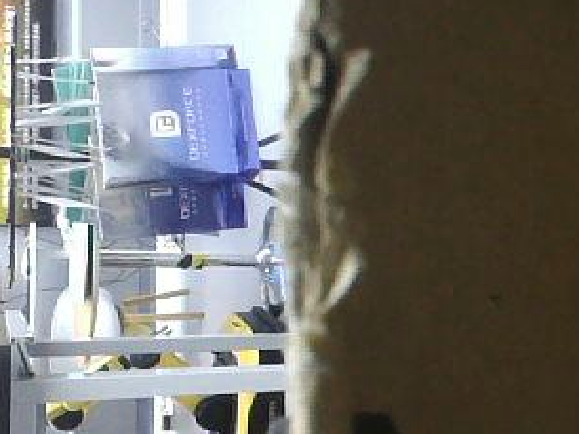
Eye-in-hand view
### farther from camera: the point at (8, 370) than the point at (183, 229)? Reply YES or NO.
NO

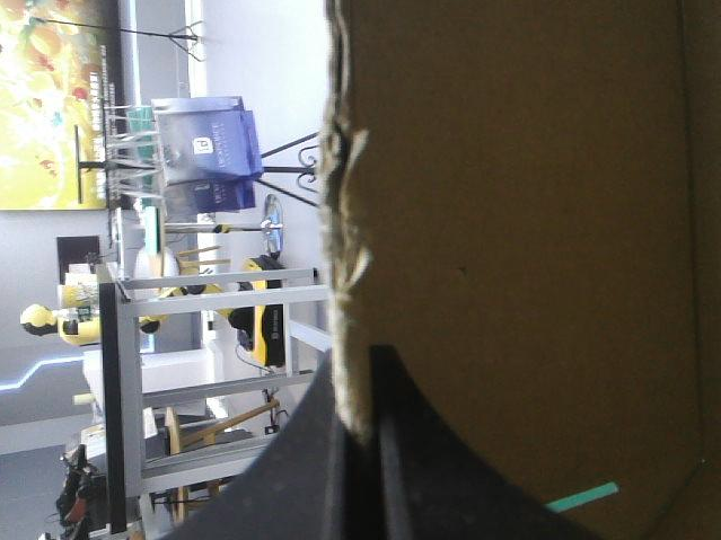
### farther from camera: the point at (252, 179) than the point at (124, 452)? Reply YES or NO.
YES

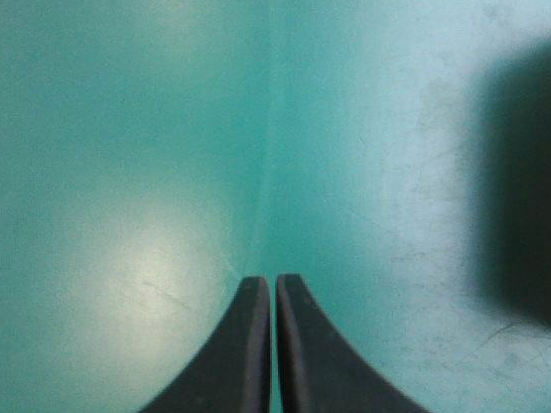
### farther from camera: the point at (33, 17) than the point at (414, 274)? Reply YES or NO.
YES

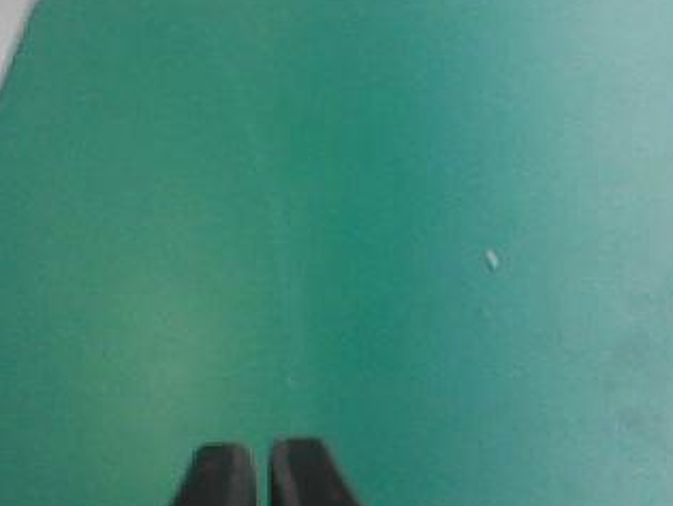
### farther from camera: the point at (368, 428) than the point at (533, 161)? Reply YES or NO.
NO

